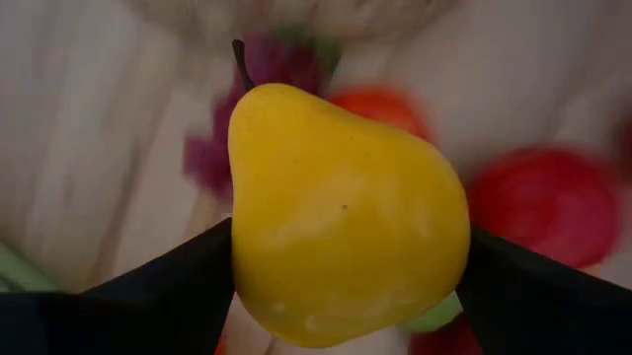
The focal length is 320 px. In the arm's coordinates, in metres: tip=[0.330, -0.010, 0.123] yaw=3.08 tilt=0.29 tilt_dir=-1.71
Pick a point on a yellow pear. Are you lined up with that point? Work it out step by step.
Yellow pear: at (342, 212)
Going straight down, the gripper lands at: (347, 236)
Error right in the image ~ -0.005 m
Error up in the image ~ 0.014 m
Image right, in the arm's axes = (cos(yaw), sin(yaw)) = (cos(3.08), sin(3.08)) = (-0.998, 0.062)
Image up, in the arm's axes = (-sin(yaw), cos(yaw)) = (-0.062, -0.998)
Move = error right * image right + error up * image up = -0.005 * (-0.998, 0.062) + 0.014 * (-0.062, -0.998) = (0.004, -0.014) m
Target = tip + move = (0.330, -0.010) + (0.004, -0.014) = (0.334, -0.024) m
Length of the move = sqrt(0.004**2 + (-0.014)**2) = 0.015 m
Lined up (within 0.02 m)? 0.015 < 0.02, so yes
